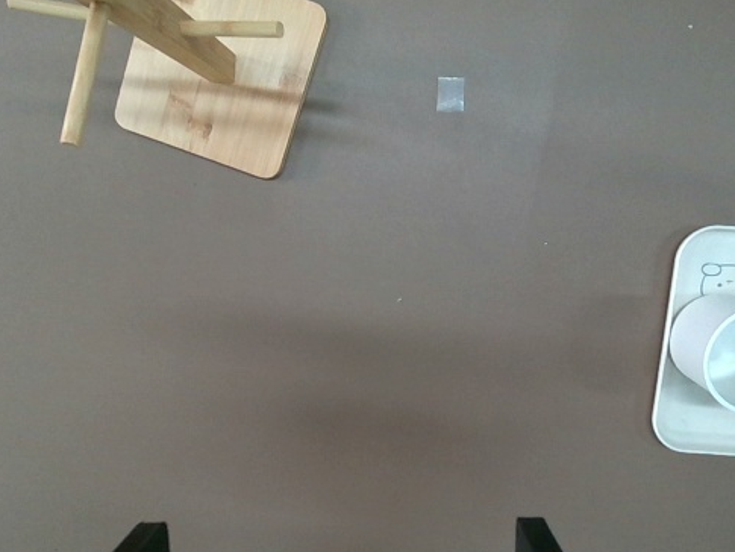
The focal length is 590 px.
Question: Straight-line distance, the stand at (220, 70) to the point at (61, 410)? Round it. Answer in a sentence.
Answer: The 3D distance between the stand at (220, 70) and the point at (61, 410) comes to 38 cm.

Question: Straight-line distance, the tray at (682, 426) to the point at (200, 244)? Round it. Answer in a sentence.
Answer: The 3D distance between the tray at (682, 426) and the point at (200, 244) comes to 50 cm.

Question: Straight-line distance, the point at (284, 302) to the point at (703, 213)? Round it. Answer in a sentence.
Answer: The 3D distance between the point at (284, 302) and the point at (703, 213) comes to 40 cm.

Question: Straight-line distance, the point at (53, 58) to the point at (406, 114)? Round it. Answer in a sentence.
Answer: The 3D distance between the point at (53, 58) and the point at (406, 114) comes to 33 cm.

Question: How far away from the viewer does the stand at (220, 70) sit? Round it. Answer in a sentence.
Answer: Along the camera's viewing axis, the stand at (220, 70) is 50 cm out.

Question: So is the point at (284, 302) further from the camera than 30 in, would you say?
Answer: No

